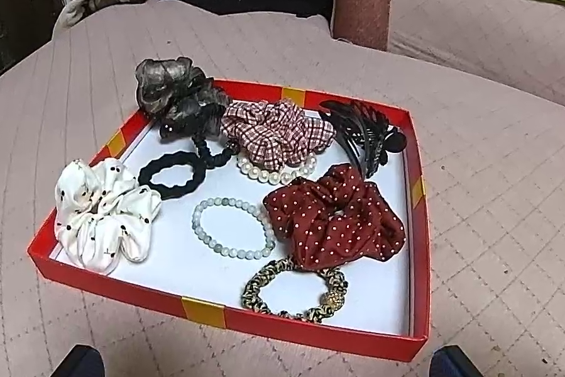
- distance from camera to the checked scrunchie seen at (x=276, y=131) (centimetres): 31.9
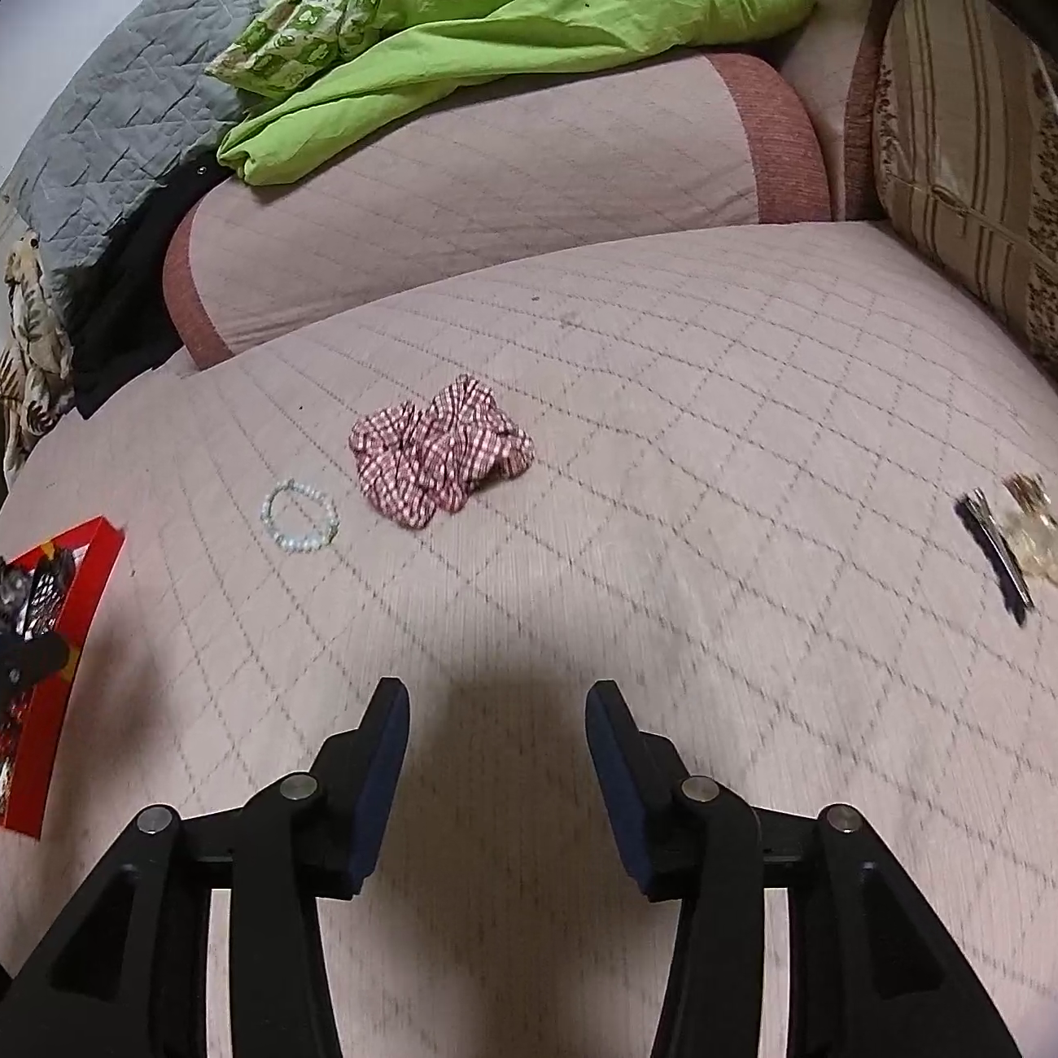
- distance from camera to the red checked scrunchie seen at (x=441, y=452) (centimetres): 23.2
